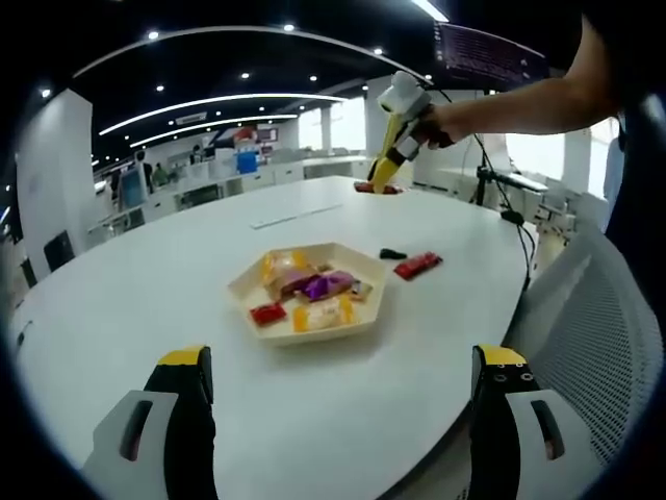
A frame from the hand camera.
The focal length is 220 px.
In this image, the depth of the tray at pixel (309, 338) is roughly 21.1 cm.
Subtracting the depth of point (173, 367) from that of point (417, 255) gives 33.2 cm.
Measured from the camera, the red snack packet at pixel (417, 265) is 34.6 cm away.
